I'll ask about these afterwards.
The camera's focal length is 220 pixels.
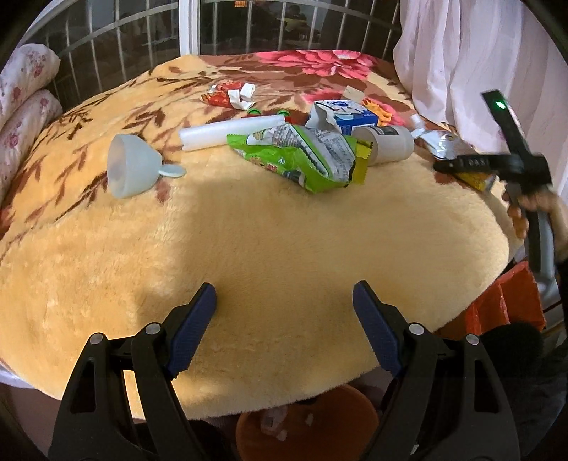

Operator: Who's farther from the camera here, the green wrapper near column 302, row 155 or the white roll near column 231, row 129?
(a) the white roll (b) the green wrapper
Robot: a
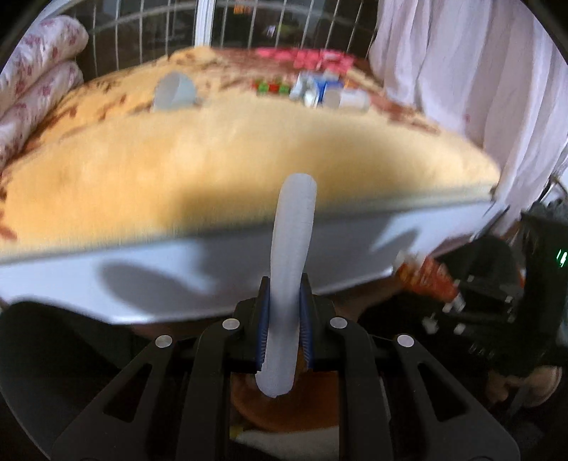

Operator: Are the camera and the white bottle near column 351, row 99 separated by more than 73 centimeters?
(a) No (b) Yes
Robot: a
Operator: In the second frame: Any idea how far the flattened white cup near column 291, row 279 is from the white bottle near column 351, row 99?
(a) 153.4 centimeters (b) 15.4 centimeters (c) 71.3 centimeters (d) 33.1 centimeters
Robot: d
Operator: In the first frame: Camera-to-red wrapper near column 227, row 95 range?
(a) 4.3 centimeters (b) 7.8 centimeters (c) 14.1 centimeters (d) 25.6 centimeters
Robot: d
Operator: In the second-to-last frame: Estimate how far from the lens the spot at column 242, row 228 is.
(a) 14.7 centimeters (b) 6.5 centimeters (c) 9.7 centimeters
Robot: a
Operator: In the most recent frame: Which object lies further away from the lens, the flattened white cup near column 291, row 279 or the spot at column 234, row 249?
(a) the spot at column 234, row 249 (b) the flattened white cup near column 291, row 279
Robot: a
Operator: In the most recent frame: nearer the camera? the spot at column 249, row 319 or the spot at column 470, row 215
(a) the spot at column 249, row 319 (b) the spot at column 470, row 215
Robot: a
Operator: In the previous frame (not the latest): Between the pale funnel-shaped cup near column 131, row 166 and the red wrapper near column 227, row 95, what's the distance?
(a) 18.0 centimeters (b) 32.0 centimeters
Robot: a
